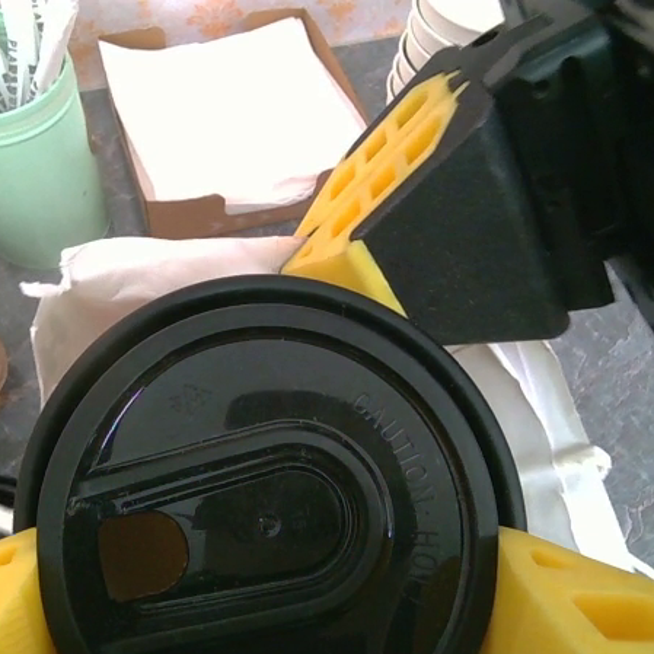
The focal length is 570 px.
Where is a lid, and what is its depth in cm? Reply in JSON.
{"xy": [270, 481], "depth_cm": 9.0}
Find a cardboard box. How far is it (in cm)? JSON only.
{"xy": [203, 217], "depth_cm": 47.4}
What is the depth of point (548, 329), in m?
0.133
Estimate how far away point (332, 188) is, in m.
0.156
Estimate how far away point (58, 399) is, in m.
0.094
